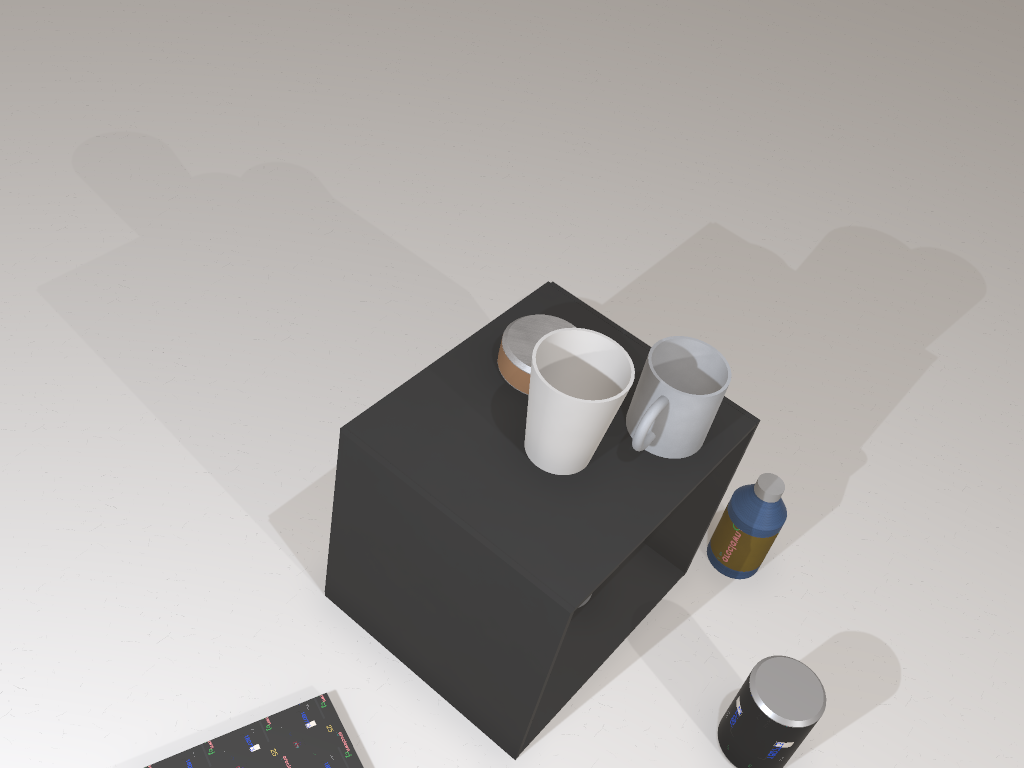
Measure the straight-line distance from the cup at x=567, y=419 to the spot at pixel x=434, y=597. 22.2 centimetres
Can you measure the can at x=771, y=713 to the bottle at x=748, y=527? 22.9 centimetres
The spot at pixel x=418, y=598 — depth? 106.3 centimetres
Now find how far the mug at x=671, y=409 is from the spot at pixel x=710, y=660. 34.6 centimetres
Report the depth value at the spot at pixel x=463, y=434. 102.7 centimetres
